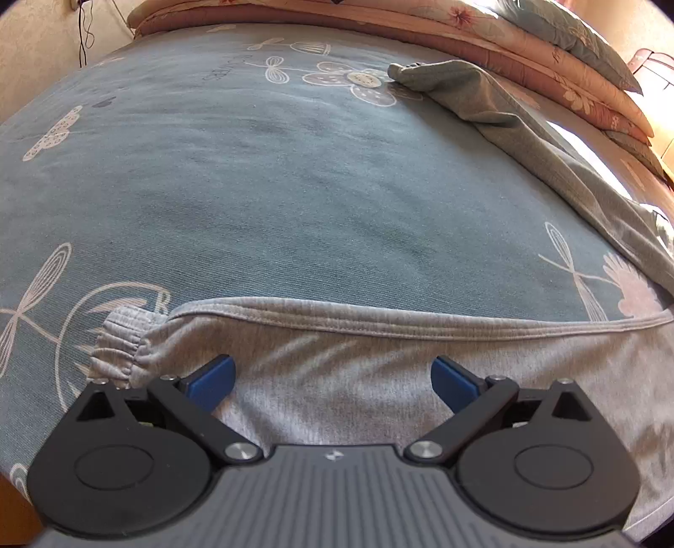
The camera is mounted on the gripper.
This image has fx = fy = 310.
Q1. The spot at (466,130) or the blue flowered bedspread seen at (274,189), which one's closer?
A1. the blue flowered bedspread seen at (274,189)

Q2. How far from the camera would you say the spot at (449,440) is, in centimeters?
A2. 6.4 centimeters

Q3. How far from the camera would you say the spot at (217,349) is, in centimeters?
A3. 14.8 centimeters

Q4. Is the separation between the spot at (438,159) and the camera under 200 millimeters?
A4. no

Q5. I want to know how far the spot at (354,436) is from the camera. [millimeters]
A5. 140 millimeters

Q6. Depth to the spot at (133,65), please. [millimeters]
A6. 414 millimeters

